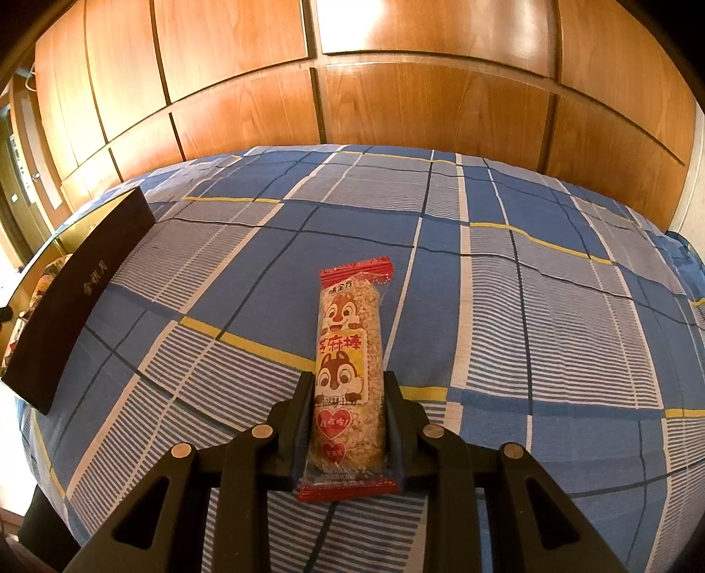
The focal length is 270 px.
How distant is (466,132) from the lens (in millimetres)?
333

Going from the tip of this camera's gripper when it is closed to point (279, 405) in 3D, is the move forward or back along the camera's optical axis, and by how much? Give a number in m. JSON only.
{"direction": "back", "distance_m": 0.036}

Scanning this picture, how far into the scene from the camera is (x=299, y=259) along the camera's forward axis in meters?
0.189

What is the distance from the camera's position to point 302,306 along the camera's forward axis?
0.520 ft

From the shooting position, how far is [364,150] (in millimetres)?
343

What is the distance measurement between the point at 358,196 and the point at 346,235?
68 millimetres

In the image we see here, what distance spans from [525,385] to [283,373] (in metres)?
0.122

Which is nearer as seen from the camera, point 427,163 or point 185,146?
point 427,163

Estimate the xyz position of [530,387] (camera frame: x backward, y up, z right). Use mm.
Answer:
(-110, -40, 92)

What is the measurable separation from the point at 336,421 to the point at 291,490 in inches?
1.26

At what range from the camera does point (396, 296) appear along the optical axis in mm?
159

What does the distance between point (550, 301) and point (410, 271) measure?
101mm

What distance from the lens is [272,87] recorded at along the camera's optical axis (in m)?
0.352

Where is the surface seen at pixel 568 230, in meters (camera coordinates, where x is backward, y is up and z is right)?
(-0.202, 0.080, 0.228)

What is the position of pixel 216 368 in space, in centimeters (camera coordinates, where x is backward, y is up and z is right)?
(-13.1, -3.2, -7.0)

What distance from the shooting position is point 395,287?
0.165 meters

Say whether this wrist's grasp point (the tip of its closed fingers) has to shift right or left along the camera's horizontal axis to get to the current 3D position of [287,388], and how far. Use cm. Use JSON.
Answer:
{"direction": "left", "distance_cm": 2.9}

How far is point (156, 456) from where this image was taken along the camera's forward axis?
9.4 centimetres

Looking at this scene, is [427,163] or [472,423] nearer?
[472,423]

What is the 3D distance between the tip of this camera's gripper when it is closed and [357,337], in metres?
0.030

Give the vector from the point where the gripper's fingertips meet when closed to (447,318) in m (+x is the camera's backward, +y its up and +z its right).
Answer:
(-0.015, 0.030, 0.054)

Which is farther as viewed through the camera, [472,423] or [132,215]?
[132,215]

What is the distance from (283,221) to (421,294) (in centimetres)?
14.0

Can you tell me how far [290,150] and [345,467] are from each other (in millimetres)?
424

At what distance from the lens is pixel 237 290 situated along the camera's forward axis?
6.76 inches

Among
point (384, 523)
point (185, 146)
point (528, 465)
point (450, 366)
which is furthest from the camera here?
point (185, 146)

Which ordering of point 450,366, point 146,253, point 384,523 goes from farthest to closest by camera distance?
point 146,253 → point 450,366 → point 384,523
